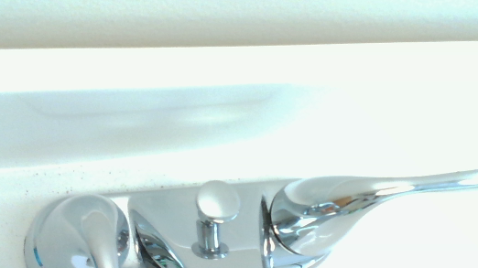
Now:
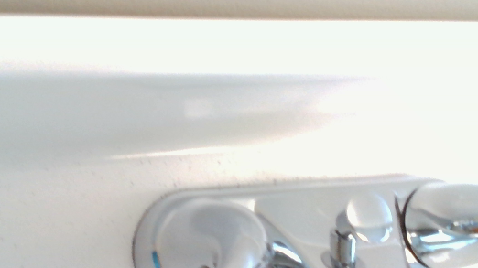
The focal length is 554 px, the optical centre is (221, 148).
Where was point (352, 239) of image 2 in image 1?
[213, 225]
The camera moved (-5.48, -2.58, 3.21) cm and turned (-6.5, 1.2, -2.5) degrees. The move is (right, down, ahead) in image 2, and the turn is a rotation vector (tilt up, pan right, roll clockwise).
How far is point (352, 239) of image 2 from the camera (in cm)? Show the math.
Match in image 1: (213, 225)
Lens distortion: small
Corrected for the turn = (213, 225) rotated by (6.5, -1.2, 2.5) degrees = (200, 161)
Shift in x = 200 - 352 = -152 px
Pixels from centre = 200 - 221 = -21 px
Depth = (focal length · move right - pixels from centre · move ahead) / shift = (554 · (-5.48) - (-21) · 3.21) / (-152) = (-3035.92 - (-67.41)) / (-152) = -2968.51 / (-152) = 19.5 cm
